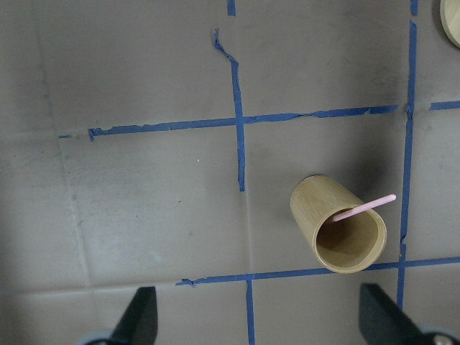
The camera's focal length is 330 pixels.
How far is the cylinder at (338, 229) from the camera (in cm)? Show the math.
Real span ≈ 14.2 cm
Endpoints: (291, 192), (376, 259)
Apparent span = √((376 − 291)² + (259 − 192)²) = 108 px
Depth = focal length × real span ÷ apparent span = 330 × 14.2 ÷ 108 = 43.4 cm
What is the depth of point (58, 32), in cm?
42.5
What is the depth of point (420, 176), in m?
0.480
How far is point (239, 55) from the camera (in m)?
0.437
